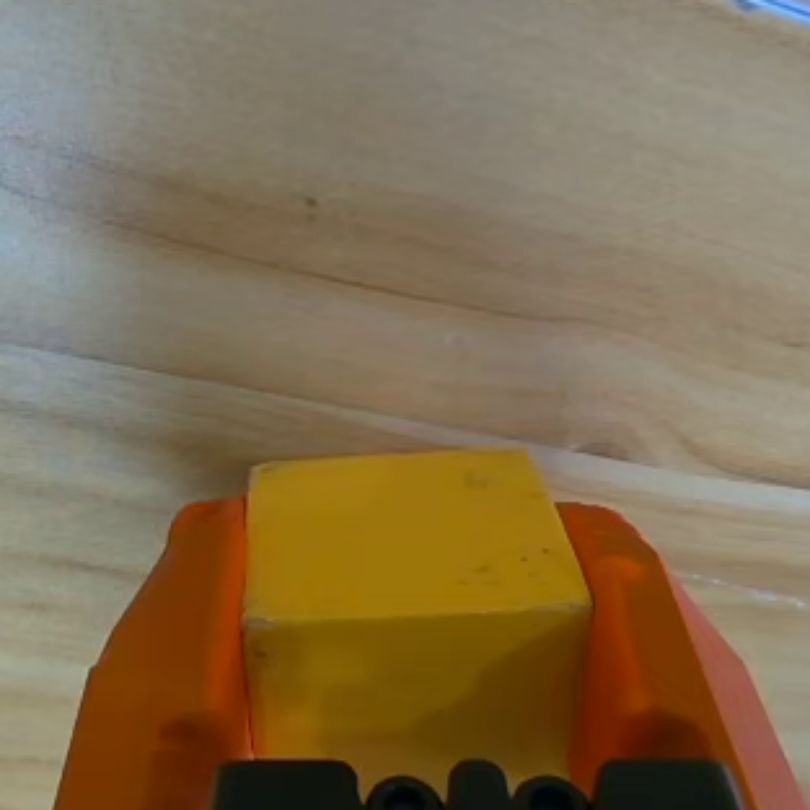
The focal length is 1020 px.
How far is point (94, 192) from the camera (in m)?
0.127
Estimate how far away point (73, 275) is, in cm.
13.2
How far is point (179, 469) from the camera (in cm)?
15.0
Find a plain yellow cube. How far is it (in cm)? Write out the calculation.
Pixel: (417, 614)
Opposite edges: (243, 626), (587, 614)
Size in pixels = sqrt((587 - 243)**2 + (626 - 614)**2) = 344 px
Real size ~ 3.9 cm
Depth = focal length * real size / size in pixels = 1020 * 3.9 / 344 = 11.6 cm
